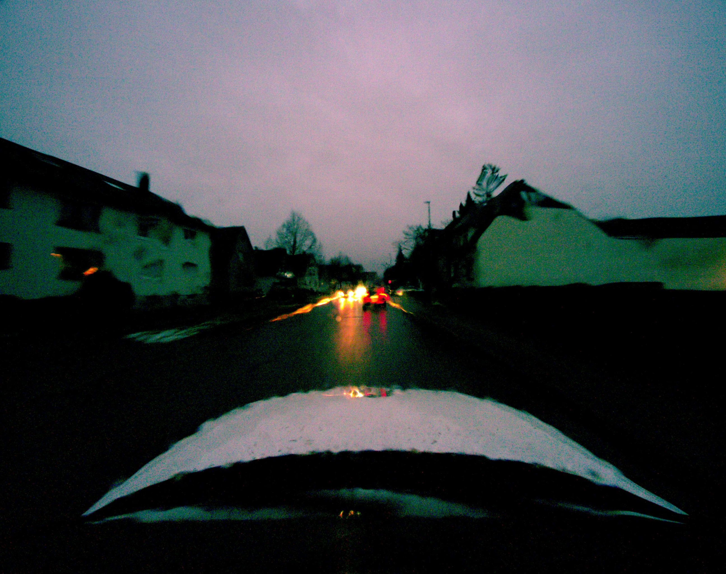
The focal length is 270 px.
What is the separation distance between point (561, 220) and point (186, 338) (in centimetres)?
2527

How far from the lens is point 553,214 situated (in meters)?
21.2

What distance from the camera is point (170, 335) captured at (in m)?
8.98

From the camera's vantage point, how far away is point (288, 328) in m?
10.6

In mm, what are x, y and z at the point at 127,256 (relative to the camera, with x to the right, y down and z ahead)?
(-15634, -1857, 17684)

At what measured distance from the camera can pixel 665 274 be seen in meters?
20.3

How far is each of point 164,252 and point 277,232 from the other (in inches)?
492

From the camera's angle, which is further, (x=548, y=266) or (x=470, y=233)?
(x=470, y=233)

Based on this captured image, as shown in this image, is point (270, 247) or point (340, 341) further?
point (270, 247)

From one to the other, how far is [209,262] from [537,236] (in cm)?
2826

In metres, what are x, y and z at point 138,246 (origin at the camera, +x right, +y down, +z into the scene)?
(-15.58, -2.57, 18.41)

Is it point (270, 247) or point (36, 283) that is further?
point (270, 247)

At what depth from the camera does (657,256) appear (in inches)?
802

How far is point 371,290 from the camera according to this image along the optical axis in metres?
20.2

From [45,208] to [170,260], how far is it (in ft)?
24.6

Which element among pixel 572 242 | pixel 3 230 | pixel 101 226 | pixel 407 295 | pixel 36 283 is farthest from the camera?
pixel 407 295

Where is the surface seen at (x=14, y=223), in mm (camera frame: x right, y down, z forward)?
(-16468, -2836, 12647)

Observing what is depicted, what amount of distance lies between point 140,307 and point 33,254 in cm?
603

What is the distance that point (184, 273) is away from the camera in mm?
22349

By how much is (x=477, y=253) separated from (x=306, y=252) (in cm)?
1878

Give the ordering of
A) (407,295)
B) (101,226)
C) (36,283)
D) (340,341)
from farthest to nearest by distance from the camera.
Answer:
1. (407,295)
2. (101,226)
3. (36,283)
4. (340,341)

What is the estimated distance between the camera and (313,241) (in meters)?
31.3

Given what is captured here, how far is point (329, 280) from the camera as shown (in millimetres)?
65162
